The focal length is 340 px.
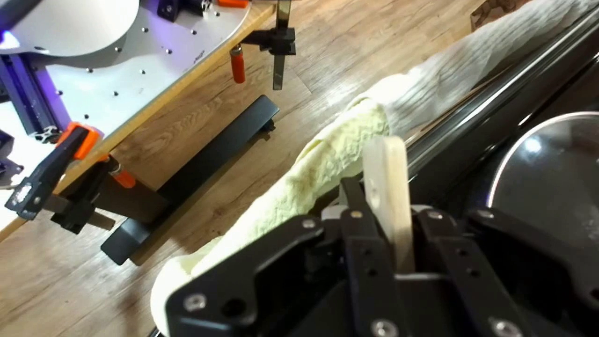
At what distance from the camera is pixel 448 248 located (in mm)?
99

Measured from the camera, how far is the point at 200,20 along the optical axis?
0.41 meters

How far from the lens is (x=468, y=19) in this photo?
1.50 m

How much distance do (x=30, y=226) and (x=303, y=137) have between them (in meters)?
0.92

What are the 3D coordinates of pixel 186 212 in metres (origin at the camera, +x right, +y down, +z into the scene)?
(-0.374, 0.142, 1.118)

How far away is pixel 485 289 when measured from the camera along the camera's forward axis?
0.08m

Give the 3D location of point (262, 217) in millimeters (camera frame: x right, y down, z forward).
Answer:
(-32, 40, 283)

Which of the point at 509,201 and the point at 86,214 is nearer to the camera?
the point at 509,201

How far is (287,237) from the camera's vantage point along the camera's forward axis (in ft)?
0.36

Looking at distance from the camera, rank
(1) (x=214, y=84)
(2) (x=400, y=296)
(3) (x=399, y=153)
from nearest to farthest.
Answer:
(2) (x=400, y=296) < (3) (x=399, y=153) < (1) (x=214, y=84)

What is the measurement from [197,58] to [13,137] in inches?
8.37

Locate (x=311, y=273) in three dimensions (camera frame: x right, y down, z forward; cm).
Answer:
(0.3, 3.7, 12.4)

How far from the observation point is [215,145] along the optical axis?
3.524ft

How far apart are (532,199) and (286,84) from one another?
1.15 meters

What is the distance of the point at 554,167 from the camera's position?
0.22 m

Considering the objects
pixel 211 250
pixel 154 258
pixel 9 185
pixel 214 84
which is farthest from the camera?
pixel 214 84

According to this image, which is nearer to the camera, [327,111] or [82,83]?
[82,83]

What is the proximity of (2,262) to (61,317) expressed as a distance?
0.835 ft

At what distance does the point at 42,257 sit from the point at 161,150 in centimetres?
48.2

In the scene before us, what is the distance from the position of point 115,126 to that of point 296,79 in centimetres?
97.9

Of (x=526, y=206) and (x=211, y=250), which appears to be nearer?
(x=526, y=206)

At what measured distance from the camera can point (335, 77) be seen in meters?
1.34

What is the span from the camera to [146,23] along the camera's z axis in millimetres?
407
